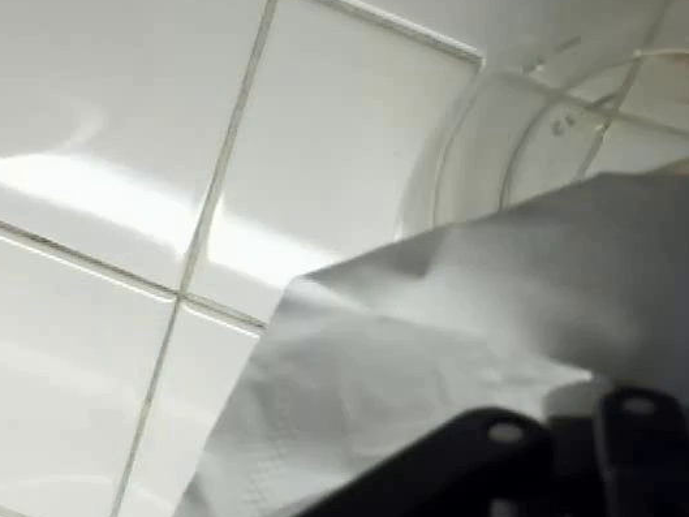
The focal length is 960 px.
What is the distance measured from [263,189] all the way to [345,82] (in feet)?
0.15

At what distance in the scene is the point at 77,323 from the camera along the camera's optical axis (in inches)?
13.91

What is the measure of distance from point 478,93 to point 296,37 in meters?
0.06

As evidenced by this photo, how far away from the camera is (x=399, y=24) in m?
0.29

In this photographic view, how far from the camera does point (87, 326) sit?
35.3 centimetres

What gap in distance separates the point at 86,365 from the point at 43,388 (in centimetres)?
2.0

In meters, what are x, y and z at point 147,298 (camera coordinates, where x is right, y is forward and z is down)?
(-0.067, 0.344, 0.014)

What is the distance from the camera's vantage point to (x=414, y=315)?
171 mm

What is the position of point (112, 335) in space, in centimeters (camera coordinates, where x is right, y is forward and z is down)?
(-8.0, 35.2, 2.7)

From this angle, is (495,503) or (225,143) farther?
(225,143)

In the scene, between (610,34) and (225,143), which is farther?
(225,143)

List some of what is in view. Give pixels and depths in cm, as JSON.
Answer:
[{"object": "tissue", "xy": [494, 322], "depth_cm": 15.9}]

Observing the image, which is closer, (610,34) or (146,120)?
(610,34)

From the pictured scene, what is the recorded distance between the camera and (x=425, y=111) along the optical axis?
0.989 ft

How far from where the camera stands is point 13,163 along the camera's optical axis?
1.107ft

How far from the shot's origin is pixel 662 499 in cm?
9.7

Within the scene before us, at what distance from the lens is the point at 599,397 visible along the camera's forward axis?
14.1cm

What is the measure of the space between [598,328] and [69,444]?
27.2 cm
